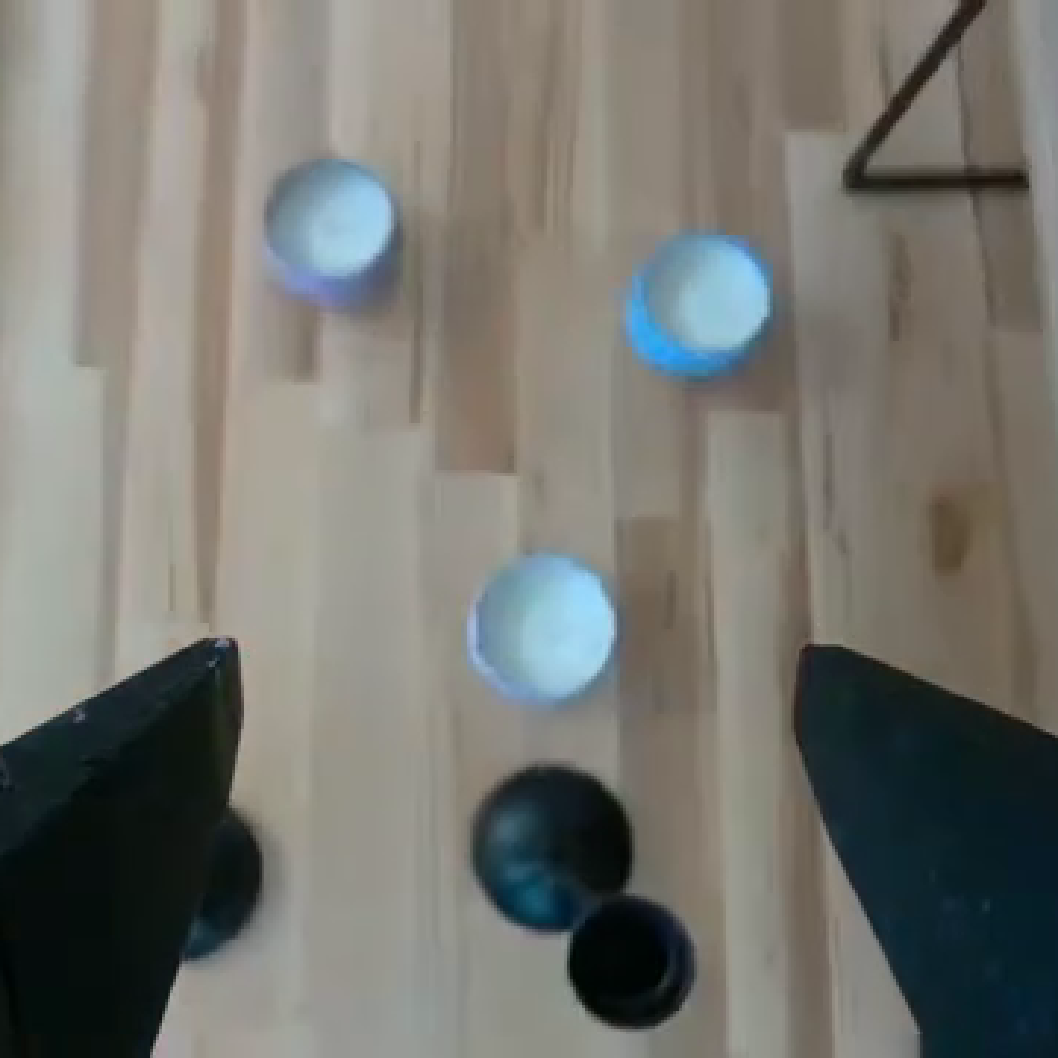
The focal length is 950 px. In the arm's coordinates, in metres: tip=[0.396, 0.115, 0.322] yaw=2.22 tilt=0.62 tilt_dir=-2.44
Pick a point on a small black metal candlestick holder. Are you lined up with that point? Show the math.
Small black metal candlestick holder: at (239, 909)
Spot straight below the gripper: (504, 778)
Error right in the image ≈ -0.113 m
Error up in the image ≈ -0.053 m
Image right, in the arm's axes = (cos(yaw), sin(yaw)) = (cos(2.22), sin(2.22)) = (-0.605, 0.797)
Image up, in the arm's axes = (-sin(yaw), cos(yaw)) = (-0.797, -0.605)
Move = error right · image right + error up · image up = -0.113 · (-0.605, 0.797) + (-0.053) · (-0.797, -0.605) = (0.111, -0.058) m
Target = tip + move = (0.396, 0.115) + (0.111, -0.058) = (0.507, 0.057) m
Distance to move = √(0.111² + (-0.058)²) = 0.125 m
Lined up (within 0.02 m)? 0.125 ≥ 0.02, so no
